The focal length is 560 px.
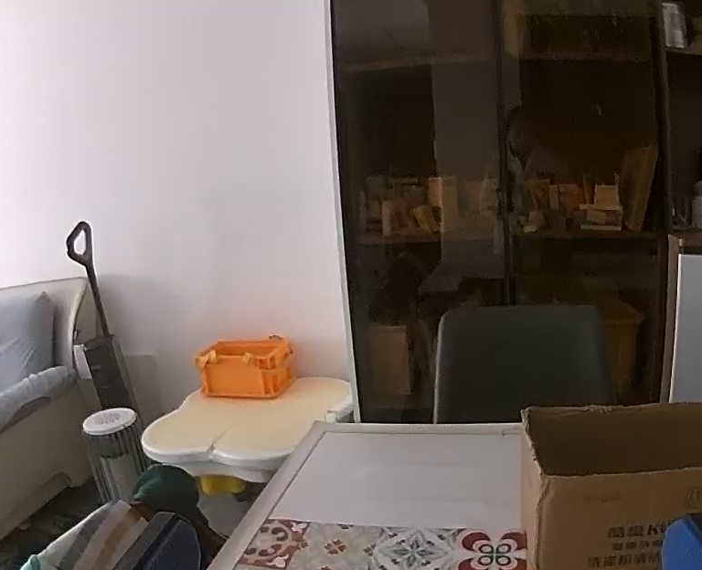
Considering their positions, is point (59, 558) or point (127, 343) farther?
point (127, 343)

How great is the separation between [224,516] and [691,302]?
1.38 metres

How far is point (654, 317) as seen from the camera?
52.90 inches

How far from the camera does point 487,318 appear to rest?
1.20 metres

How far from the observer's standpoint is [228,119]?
188.2 centimetres

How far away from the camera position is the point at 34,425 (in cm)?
179.0

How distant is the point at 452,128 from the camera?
1.40m

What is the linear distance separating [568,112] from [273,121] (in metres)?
0.97

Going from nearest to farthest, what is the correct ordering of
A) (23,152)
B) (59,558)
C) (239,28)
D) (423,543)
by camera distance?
(59,558)
(423,543)
(239,28)
(23,152)

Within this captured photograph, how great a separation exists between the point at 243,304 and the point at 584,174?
4.005ft

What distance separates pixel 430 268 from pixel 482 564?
102.7 cm

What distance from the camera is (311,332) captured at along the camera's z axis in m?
1.93

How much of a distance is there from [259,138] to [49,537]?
1659mm

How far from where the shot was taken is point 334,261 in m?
1.87

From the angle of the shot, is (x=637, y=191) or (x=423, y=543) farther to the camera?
(x=637, y=191)

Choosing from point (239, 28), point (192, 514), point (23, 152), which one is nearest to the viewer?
point (192, 514)

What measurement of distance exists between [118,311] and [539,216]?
1.64 meters

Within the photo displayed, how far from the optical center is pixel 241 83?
184.6 cm

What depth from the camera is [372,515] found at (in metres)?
0.66

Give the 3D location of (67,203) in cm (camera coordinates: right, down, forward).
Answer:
(-119.2, -36.8, 212.9)

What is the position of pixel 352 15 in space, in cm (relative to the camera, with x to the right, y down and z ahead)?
(-1.7, -71.9, 137.4)

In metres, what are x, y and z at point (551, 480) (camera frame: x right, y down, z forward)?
(0.167, 0.162, 0.428)
